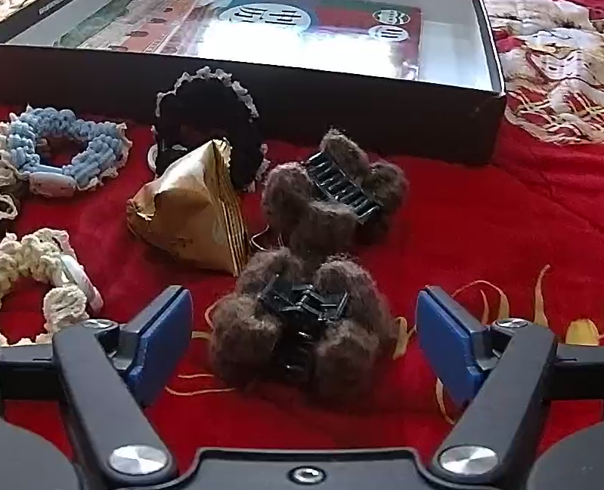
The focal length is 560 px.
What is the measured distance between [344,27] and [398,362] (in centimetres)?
29.0

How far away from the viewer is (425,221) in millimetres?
246

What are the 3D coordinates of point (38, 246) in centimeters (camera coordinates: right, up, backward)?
(-10.2, -0.3, -20.1)

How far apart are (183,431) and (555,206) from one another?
19.7 centimetres

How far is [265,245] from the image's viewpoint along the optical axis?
0.231m

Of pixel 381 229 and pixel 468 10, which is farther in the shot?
pixel 468 10

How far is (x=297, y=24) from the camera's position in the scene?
0.398 m

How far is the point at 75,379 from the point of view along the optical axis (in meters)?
0.077

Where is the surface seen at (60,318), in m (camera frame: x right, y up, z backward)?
(-0.081, -0.027, -0.179)

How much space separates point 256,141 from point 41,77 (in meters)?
0.143

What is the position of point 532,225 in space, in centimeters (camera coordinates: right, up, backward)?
(10.6, 0.7, -24.5)

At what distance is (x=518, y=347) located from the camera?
0.087 m

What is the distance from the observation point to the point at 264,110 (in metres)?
0.281

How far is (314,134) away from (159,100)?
3.25 inches

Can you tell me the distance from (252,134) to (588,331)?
6.92 inches

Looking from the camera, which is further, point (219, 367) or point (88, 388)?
point (219, 367)

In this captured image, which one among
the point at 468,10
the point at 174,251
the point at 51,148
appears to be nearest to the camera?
the point at 174,251

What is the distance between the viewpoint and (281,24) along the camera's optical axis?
15.68 inches

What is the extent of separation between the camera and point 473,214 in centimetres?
25.0

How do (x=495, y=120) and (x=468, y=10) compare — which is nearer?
(x=495, y=120)

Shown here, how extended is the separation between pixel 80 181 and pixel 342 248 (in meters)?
0.125

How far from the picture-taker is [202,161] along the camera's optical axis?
22.1cm

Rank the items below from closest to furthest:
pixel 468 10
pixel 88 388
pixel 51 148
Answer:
pixel 88 388 < pixel 51 148 < pixel 468 10
